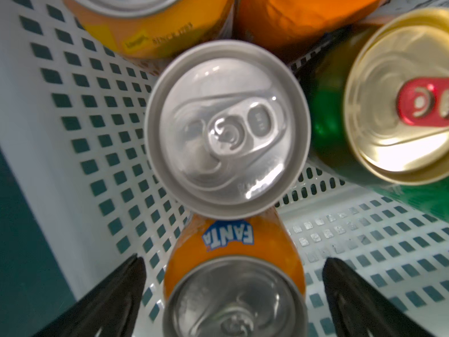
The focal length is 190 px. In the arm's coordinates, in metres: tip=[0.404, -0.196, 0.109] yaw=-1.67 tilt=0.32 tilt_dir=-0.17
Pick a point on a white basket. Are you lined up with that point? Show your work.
White basket: pixel (337, 213)
Going straight down, the gripper lands at: (234, 268)
Gap right in the picture ≈ 0.099 m
Gap up in the picture ≈ -0.010 m, after correcting for the viewing angle (in raw pixels, the point is above the landing spot)
Picture right, in the arm's axes = (cos(yaw), sin(yaw)) = (cos(-1.67), sin(-1.67)) = (-0.099, -0.995)
Picture up, in the arm's axes = (-sin(yaw), cos(yaw)) = (0.995, -0.099)
Move = gap right × picture right + gap up × picture up = 0.099 × (-0.099, -0.995) + (-0.010) × (0.995, -0.099) = (-0.020, -0.098) m
Goal = tip + move = (0.404, -0.196) + (-0.020, -0.098) = (0.384, -0.294) m
Length of the move = √((-0.020)² + (-0.098)²) = 0.100 m
Lined up (within 0.02 m)? 0.100 ≥ 0.02, so no
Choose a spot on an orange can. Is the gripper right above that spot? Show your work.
Orange can: pixel (234, 282)
Going straight down, the gripper lands at: (234, 268)
Gap right in the picture ≈ 0.000 m
Gap up in the picture ≈ 0.013 m, after correcting for the viewing angle (in raw pixels, the point is below the landing spot)
Picture right, in the arm's axes = (cos(yaw), sin(yaw)) = (cos(-1.67), sin(-1.67)) = (-0.099, -0.995)
Picture up, in the arm's axes = (-sin(yaw), cos(yaw)) = (0.995, -0.099)
Move = gap right × picture right + gap up × picture up = 0.000 × (-0.099, -0.995) + 0.013 × (0.995, -0.099) = (0.013, -0.001) m
Goal = tip + move = (0.404, -0.196) + (0.013, -0.001) = (0.417, -0.197) m
Length of the move = √(0.013² + (-0.001)²) = 0.013 m
Lined up (within 0.02 m)? 0.013 < 0.02, so yes
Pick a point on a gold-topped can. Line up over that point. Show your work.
Gold-topped can: pixel (403, 88)
Going straight down, the gripper lands at: (234, 268)
Gap right in the picture ≈ 0.056 m
Gap up in the picture ≈ 0.076 m
Picture right, in the arm's axes = (cos(yaw), sin(yaw)) = (cos(-1.67), sin(-1.67)) = (-0.099, -0.995)
Picture up, in the arm's axes = (-sin(yaw), cos(yaw)) = (0.995, -0.099)
Move = gap right × picture right + gap up × picture up = 0.056 × (-0.099, -0.995) + 0.076 × (0.995, -0.099) = (0.070, -0.063) m
Goal = tip + move = (0.404, -0.196) + (0.070, -0.063) = (0.474, -0.259) m
Length of the move = √(0.070² + (-0.063)²) = 0.094 m
Lined up before the move (within 0.02 m)? 0.094 ≥ 0.02, so no
